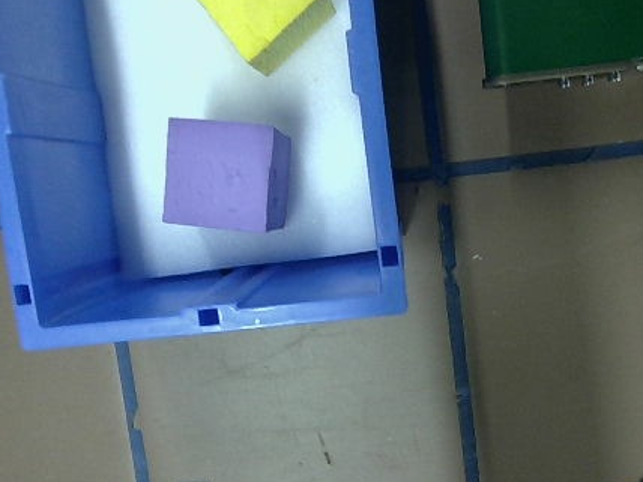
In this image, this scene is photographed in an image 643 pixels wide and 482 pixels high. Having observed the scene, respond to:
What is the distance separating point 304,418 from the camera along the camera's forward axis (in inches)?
19.73

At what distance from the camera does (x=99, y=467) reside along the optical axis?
1.725 feet

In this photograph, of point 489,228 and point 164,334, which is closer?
point 164,334

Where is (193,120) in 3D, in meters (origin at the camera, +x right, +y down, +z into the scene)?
(-0.072, -0.067, 0.396)

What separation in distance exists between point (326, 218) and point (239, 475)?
0.678 ft

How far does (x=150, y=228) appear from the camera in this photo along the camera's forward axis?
46.3 centimetres

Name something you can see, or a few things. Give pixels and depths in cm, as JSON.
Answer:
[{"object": "purple block", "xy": [226, 171], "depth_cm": 39.6}]

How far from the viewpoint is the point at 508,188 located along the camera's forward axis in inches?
18.28

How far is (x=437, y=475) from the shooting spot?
493 millimetres

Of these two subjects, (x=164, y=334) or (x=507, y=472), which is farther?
(x=507, y=472)

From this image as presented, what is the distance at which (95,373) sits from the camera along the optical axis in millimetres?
517

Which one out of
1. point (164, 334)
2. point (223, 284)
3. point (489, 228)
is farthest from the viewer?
point (489, 228)

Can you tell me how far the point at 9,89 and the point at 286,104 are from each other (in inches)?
6.22

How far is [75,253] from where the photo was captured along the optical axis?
0.41 metres

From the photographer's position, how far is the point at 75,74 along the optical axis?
0.44 m

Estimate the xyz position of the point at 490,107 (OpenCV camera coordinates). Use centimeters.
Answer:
(11.3, -9.0, 46.0)

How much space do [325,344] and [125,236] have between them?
0.506ft

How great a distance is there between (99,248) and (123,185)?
0.152 ft
